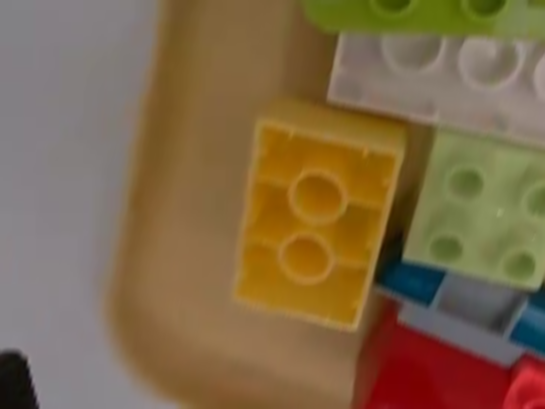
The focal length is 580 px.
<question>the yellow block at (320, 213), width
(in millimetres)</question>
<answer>Just about 34 mm.</answer>
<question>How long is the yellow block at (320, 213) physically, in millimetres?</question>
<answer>Approximately 53 mm.</answer>
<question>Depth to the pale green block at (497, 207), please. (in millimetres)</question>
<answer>136 mm.</answer>
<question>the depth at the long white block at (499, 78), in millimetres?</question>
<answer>130 mm.</answer>
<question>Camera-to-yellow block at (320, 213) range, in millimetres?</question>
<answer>Somewhere near 139 mm.</answer>
